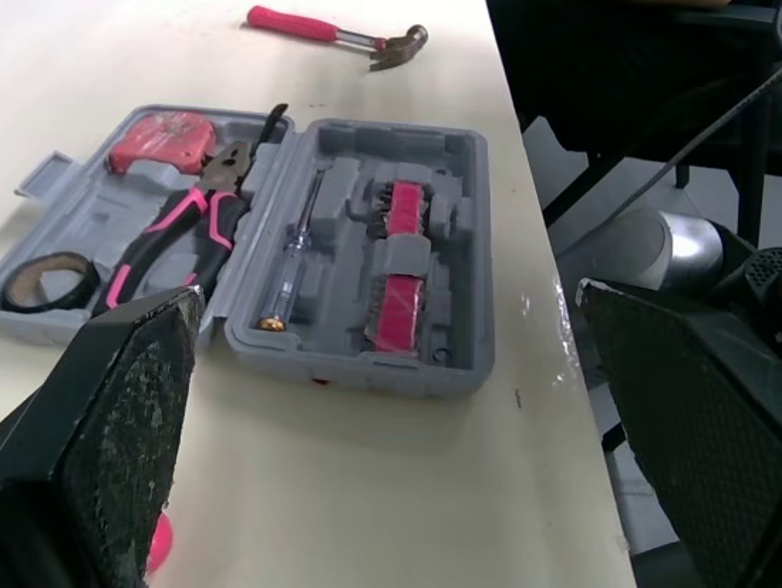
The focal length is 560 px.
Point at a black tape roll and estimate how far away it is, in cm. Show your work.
Position in the image: (22, 282)
Opposite edges: (3, 288), (99, 277)
Size in the image = sqrt((99 - 3)^2 + (288 - 277)^2) = 97 px
Actual size: about 4.5 cm
Depth = focal length * actual size / size in the image = 560 * 4.5 / 97 = 26.0 cm
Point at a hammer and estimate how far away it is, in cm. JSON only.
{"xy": [391, 53], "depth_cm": 47.1}
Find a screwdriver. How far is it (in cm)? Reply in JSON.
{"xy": [280, 299], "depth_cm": 27.0}
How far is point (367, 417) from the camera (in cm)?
23.5
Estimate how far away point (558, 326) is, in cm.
26.8
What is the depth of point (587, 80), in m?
0.844
